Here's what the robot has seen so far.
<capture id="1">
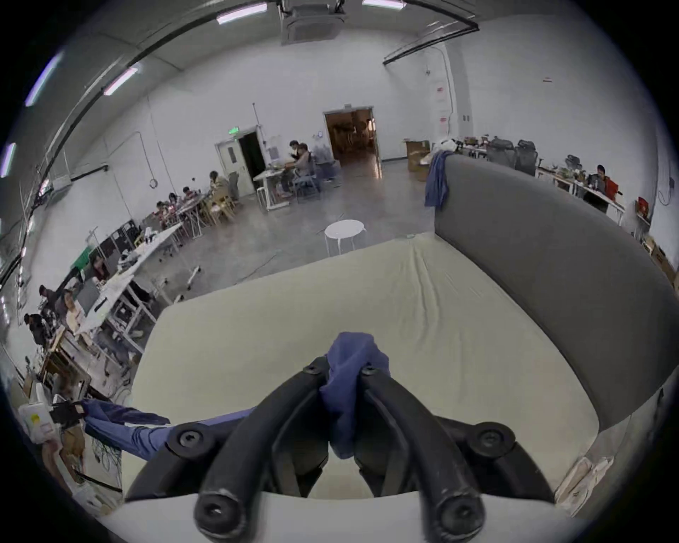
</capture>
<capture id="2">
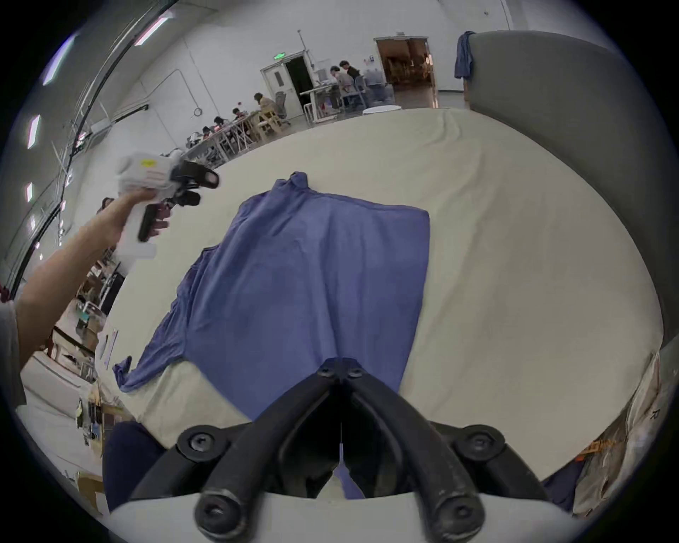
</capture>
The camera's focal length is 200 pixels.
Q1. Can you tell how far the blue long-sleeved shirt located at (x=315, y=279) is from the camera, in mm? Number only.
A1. 293

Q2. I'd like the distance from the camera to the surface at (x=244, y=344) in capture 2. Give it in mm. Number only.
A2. 262

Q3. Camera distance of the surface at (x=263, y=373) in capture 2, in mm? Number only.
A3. 230

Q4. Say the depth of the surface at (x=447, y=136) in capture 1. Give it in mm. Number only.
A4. 5399

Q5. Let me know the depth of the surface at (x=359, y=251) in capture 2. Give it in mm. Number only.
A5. 303

